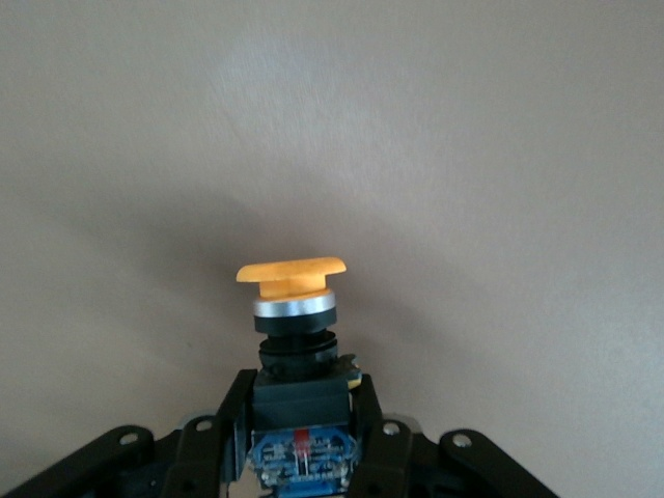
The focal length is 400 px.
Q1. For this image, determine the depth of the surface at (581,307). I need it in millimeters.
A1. about 196 mm

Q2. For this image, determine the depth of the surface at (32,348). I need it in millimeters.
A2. about 187 mm

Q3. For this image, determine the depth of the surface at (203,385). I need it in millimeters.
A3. about 194 mm

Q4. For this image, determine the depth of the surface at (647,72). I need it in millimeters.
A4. about 179 mm

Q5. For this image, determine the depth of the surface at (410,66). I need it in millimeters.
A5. about 174 mm

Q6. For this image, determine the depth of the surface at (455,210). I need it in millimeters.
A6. about 185 mm

